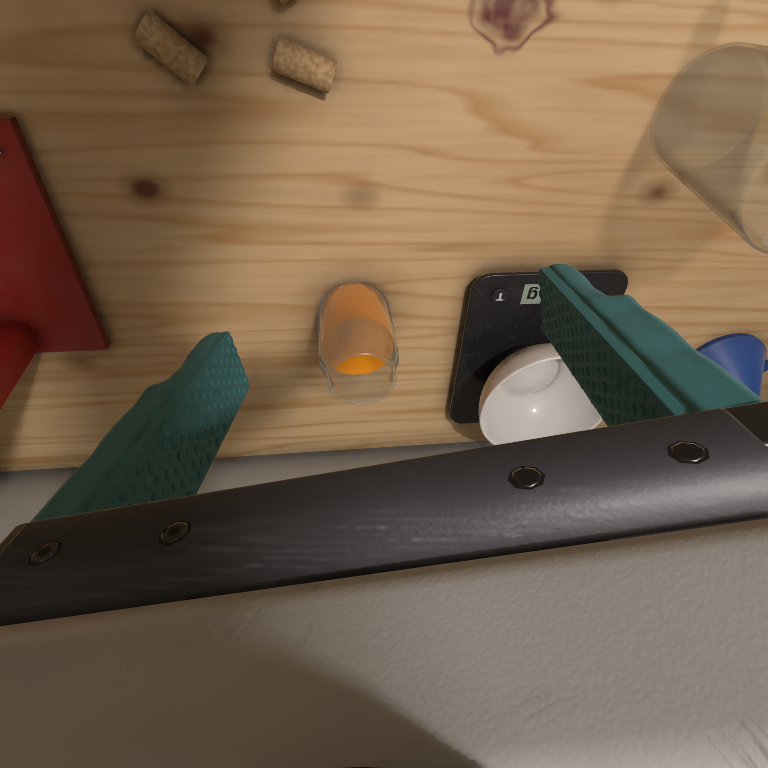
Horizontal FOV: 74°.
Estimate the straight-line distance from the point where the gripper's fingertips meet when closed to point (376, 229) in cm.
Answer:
32.3

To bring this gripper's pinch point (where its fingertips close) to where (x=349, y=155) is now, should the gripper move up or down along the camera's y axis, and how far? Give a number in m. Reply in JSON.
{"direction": "up", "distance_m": 0.176}

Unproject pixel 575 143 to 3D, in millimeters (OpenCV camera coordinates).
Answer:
(169, -212, 448)

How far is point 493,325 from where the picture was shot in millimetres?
553

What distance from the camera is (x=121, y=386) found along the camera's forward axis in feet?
1.89

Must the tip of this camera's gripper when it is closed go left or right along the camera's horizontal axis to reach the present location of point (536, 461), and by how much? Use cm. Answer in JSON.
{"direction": "right", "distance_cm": 2.1}

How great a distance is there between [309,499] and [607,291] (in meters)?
0.54

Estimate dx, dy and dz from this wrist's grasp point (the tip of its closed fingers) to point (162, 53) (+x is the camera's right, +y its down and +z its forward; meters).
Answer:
(-0.154, -0.210, 0.168)

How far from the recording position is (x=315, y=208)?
18.17 inches

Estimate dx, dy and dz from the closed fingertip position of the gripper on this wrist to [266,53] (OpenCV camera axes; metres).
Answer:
(-0.088, -0.226, 0.193)

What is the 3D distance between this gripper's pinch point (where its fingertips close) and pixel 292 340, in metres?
0.39

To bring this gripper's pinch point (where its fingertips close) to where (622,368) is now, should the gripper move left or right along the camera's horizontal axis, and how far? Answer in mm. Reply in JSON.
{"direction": "right", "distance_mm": 52}

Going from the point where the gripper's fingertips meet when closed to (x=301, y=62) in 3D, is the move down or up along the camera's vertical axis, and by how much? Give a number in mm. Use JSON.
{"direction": "up", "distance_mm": 212}

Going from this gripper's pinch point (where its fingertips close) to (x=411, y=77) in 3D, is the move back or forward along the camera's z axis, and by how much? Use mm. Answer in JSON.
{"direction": "forward", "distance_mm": 214}

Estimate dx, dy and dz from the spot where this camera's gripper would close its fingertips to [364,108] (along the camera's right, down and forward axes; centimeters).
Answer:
(-1.6, -20.3, 22.5)

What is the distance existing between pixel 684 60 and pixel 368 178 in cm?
27.2

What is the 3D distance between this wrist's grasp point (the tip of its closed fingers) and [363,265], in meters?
0.34

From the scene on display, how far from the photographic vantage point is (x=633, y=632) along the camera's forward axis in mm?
46

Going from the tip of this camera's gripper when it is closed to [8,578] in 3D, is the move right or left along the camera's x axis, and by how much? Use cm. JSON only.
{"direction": "left", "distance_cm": 5.4}

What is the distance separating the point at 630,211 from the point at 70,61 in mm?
491
